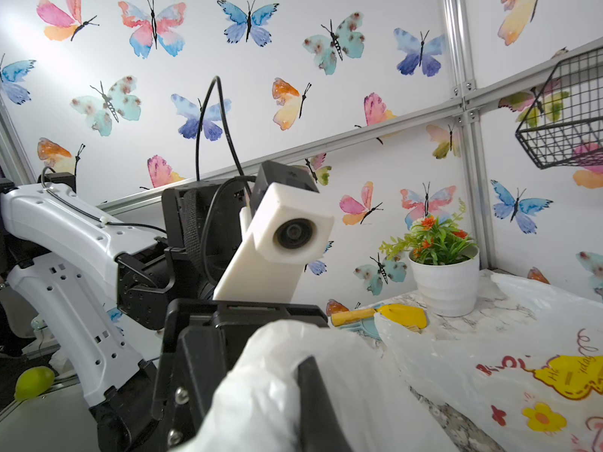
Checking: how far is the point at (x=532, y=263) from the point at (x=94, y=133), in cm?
103.8 centimeters.
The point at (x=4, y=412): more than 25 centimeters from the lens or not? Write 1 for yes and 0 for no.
1
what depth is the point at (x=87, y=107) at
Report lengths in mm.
555 millimeters.
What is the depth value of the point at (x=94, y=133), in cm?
56.5 centimeters.
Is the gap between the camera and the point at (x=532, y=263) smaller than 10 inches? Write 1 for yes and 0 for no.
0
